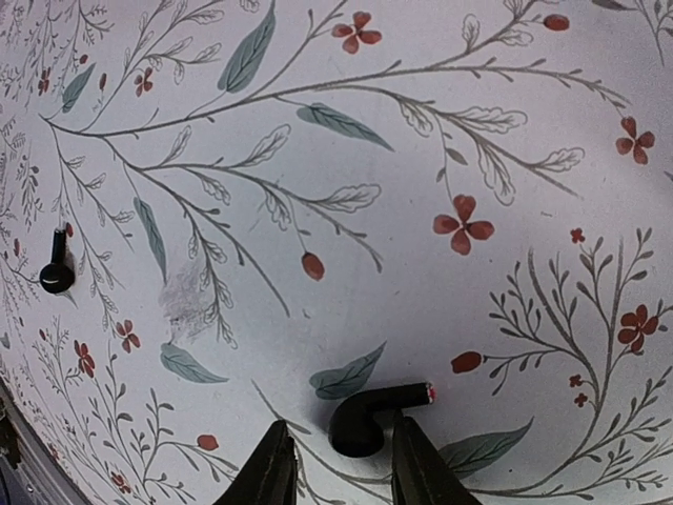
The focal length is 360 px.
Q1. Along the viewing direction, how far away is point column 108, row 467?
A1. Roughly 149 millimetres from the viewpoint.

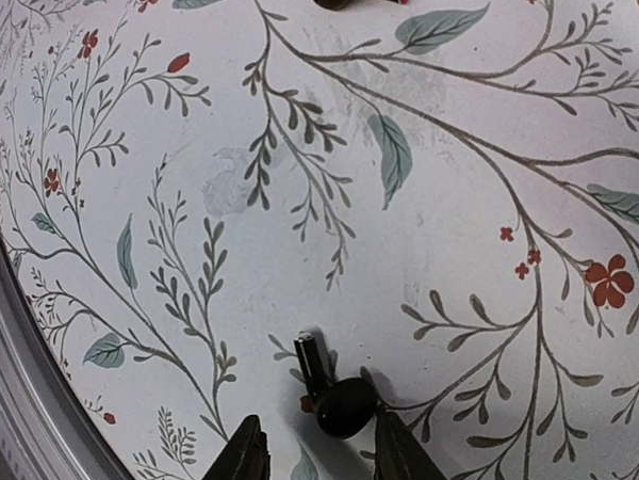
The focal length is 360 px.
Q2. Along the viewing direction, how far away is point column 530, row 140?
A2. Roughly 85 millimetres from the viewpoint.

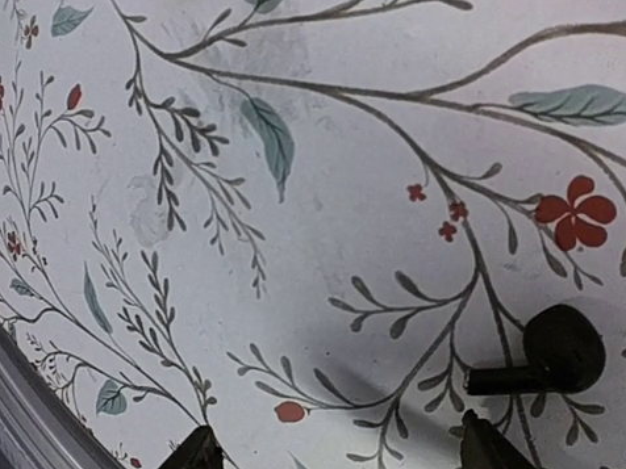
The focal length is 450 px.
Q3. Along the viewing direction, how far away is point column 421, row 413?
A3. Roughly 102 millimetres from the viewpoint.

